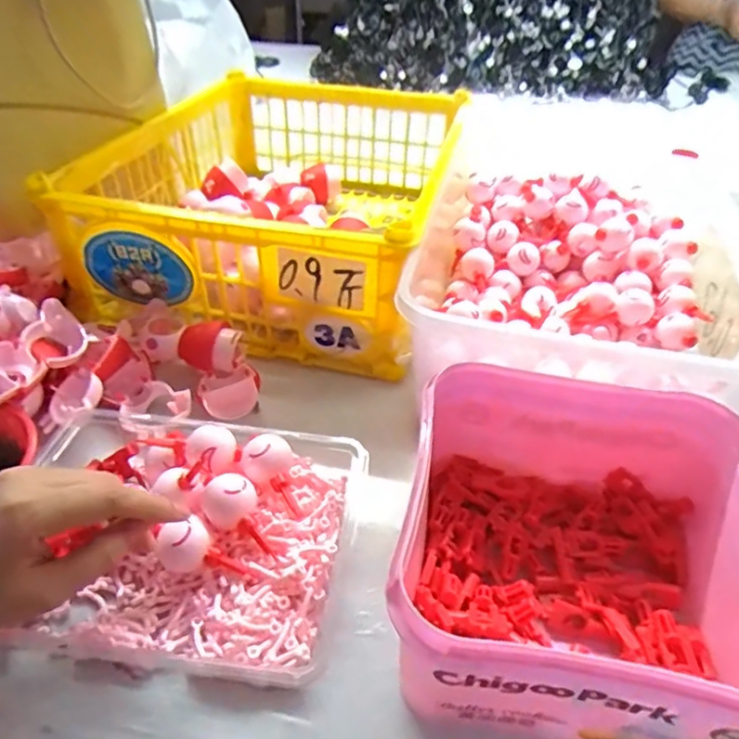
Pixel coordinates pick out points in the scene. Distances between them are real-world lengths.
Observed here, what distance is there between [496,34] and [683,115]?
1.509 feet

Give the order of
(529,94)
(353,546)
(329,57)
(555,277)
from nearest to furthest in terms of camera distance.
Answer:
(353,546), (555,277), (529,94), (329,57)

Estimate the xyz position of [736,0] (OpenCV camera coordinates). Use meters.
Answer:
(0.953, -0.958, 1.508)

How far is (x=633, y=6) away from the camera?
1.26 m

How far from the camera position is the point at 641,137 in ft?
4.28

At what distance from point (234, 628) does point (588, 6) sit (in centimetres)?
143.4

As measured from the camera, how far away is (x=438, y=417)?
419 mm

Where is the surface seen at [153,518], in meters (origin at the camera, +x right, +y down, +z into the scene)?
(-0.120, 0.083, 0.324)

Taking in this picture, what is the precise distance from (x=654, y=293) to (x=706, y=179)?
81.4cm

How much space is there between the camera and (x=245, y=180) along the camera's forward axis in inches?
32.33

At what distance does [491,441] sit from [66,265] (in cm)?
46.1

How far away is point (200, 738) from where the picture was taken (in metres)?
0.31

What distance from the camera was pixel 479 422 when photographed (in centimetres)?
41.9

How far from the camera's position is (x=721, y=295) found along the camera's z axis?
514 mm

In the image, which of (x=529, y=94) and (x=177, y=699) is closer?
(x=177, y=699)

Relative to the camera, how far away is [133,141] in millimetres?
667

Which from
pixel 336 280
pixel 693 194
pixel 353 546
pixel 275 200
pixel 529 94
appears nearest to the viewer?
pixel 353 546

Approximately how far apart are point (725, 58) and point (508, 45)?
74.7 centimetres

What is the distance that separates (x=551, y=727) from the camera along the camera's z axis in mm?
299

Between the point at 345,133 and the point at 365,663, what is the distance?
745mm

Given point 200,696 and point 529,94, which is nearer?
point 200,696

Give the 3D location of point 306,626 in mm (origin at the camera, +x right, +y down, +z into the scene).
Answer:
(-37, 153, 345)

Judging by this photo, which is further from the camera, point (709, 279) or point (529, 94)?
point (529, 94)
